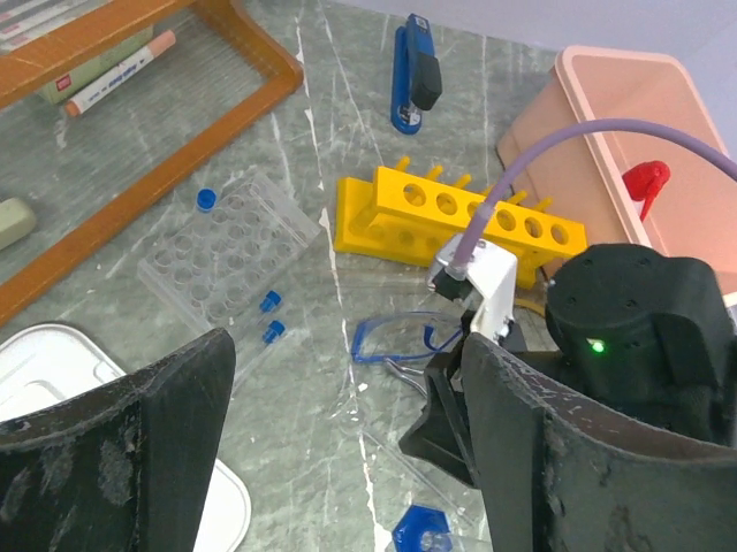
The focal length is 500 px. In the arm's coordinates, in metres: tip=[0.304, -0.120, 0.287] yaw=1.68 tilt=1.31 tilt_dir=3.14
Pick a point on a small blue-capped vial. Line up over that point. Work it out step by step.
Small blue-capped vial: at (207, 196)
Going straight down, the gripper lands at: (215, 426)
Gap right in the image ≈ -0.036 m
Gap up in the image ≈ 0.148 m
Image right, in the arm's axes = (cos(yaw), sin(yaw)) = (cos(1.68), sin(1.68)) = (-0.109, 0.994)
Image up, in the arm's axes = (-sin(yaw), cos(yaw)) = (-0.994, -0.109)
Move = gap right × image right + gap up × image up = -0.036 × (-0.109, 0.994) + 0.148 × (-0.994, -0.109) = (-0.143, -0.052) m
Target = tip + move = (0.304, -0.120) + (-0.143, -0.052) = (0.161, -0.172) m
Distance to move = √((-0.143)² + (-0.052)²) = 0.152 m
Lined up already (within 0.02 m)? 0.152 ≥ 0.02, so no
